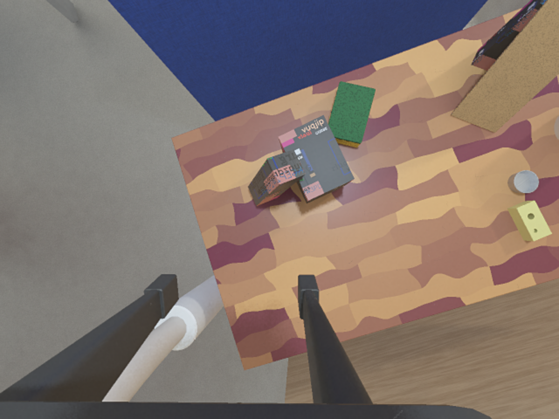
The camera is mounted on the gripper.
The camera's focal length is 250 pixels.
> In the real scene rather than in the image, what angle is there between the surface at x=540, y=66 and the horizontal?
roughly 53 deg
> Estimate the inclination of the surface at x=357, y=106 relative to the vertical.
roughly 90 deg
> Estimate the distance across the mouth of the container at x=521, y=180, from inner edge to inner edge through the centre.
roughly 40mm
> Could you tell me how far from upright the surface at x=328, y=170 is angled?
roughly 90 deg
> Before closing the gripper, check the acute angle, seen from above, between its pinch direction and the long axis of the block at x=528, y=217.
roughly 66 deg
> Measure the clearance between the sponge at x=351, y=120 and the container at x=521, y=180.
roughly 286mm
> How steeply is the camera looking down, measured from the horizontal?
roughly 85 deg
